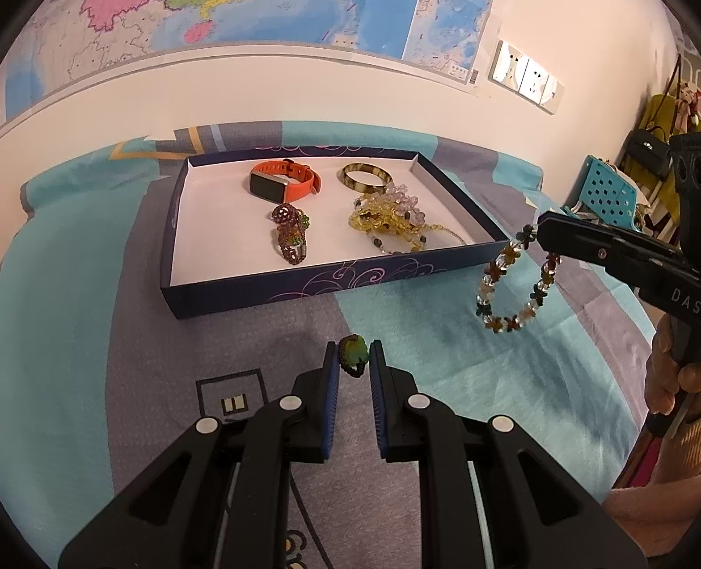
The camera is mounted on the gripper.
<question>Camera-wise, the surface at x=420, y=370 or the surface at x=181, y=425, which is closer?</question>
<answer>I'd say the surface at x=181, y=425.</answer>
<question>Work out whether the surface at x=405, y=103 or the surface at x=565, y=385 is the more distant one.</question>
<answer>the surface at x=405, y=103</answer>
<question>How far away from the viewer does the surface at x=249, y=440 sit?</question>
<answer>I'd estimate 6.1 centimeters.</answer>
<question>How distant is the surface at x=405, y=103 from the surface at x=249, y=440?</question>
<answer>Close to 44.2 centimeters.</answer>
